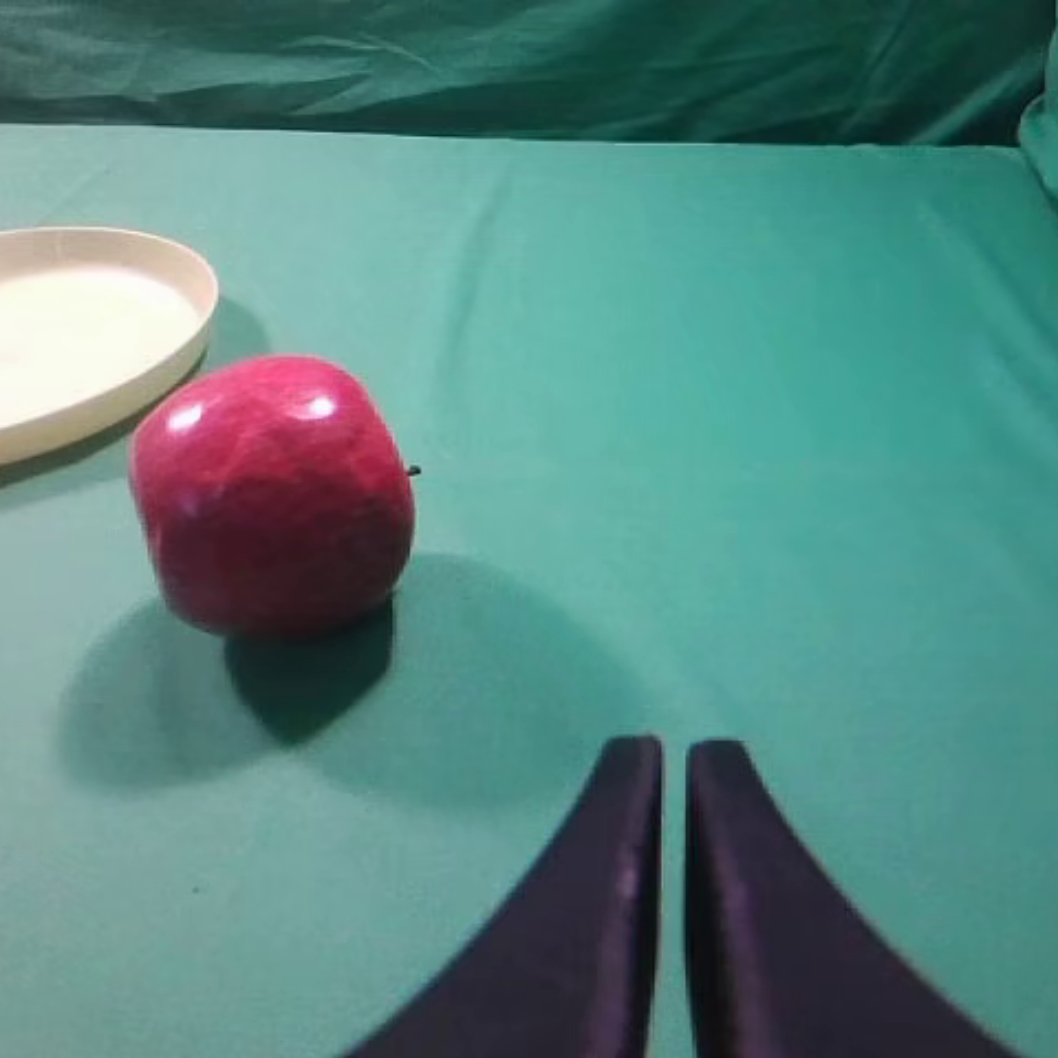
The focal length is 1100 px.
As for the plate and the apple, the farther away is the plate.
For the apple, the width is 2.7 inches.
